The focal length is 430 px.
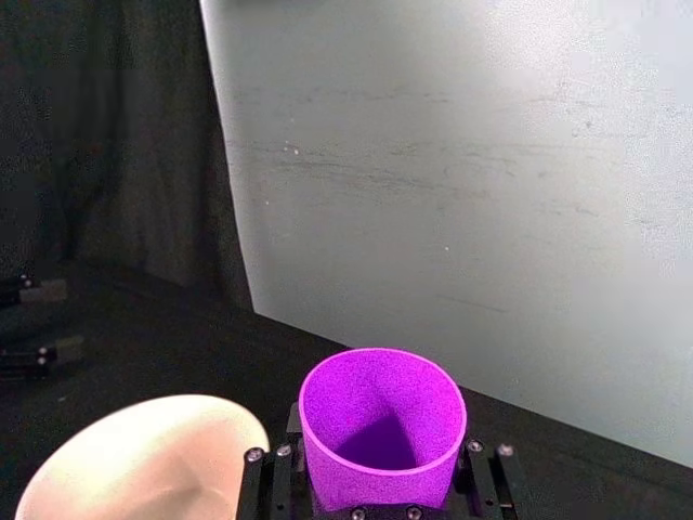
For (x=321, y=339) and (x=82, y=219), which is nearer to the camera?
(x=321, y=339)

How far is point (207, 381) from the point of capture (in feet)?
1.496

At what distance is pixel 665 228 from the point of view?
21.65 inches

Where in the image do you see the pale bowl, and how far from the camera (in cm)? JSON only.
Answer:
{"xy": [142, 460], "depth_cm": 29.8}

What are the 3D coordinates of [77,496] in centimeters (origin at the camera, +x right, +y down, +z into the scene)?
(-16.8, 14.7, 26.4)

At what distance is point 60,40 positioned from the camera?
0.698 meters

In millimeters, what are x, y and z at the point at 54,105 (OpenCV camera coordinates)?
(-492, -263, 714)

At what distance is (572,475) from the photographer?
13.47 inches

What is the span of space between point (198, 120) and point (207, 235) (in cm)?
23.1

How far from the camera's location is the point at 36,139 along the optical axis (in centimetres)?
71.1

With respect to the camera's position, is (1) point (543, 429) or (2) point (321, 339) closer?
(1) point (543, 429)

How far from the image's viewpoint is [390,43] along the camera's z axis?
67.8 centimetres

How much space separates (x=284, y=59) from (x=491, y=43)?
38.4 centimetres

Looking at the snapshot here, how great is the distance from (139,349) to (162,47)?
23.18 inches

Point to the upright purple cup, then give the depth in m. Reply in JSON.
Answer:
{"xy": [381, 434], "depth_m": 0.163}

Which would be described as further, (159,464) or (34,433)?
(34,433)

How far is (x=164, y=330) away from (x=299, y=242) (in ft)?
1.334

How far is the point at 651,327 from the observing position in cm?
59.4

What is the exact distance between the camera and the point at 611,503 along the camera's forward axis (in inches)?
12.57

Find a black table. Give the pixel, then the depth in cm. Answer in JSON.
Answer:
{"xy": [164, 347], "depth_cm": 51.5}
